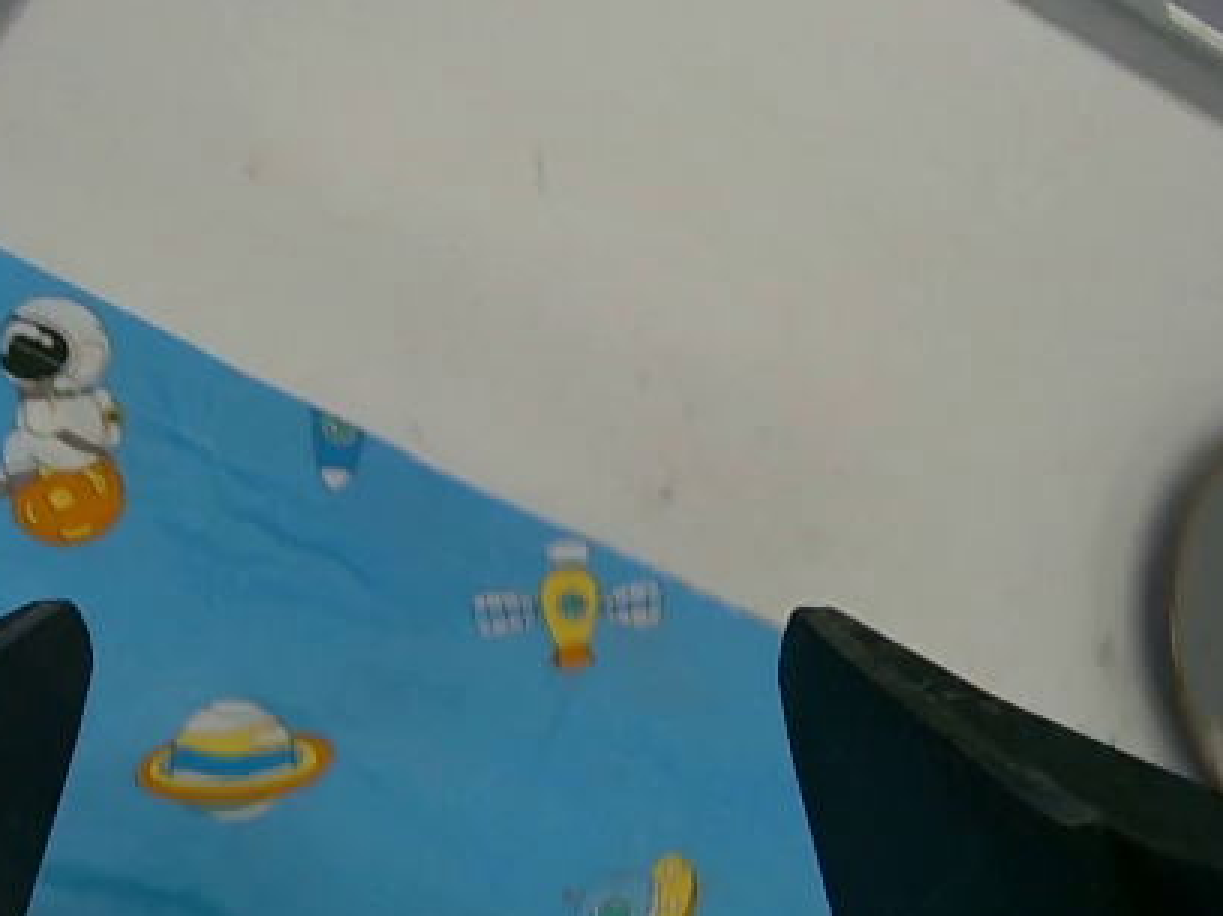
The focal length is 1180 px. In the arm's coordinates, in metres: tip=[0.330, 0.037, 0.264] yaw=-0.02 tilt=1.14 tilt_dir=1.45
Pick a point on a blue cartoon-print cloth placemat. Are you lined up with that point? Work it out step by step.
Blue cartoon-print cloth placemat: at (434, 893)
Going straight down, the gripper lands at: (300, 728)
Offset right in the picture ≈ 0.045 m
Offset up in the picture ≈ -0.052 m
Picture right, in the arm's axes = (cos(yaw), sin(yaw)) = (cos(-0.02), sin(-0.02)) = (1.000, -0.020)
Picture up, in the arm's axes = (-sin(yaw), cos(yaw)) = (0.020, 1.000)
Move = offset right · picture right + offset up · picture up = 0.045 · (1.000, -0.020) + (-0.052) · (0.020, 1.000) = (0.044, -0.053) m
Target = tip + move = (0.330, 0.037) + (0.044, -0.053) = (0.374, -0.016) m
Distance to move = √(0.044² + (-0.053)²) = 0.069 m
Lined up (within 0.02 m)? 0.069 ≥ 0.02, so no
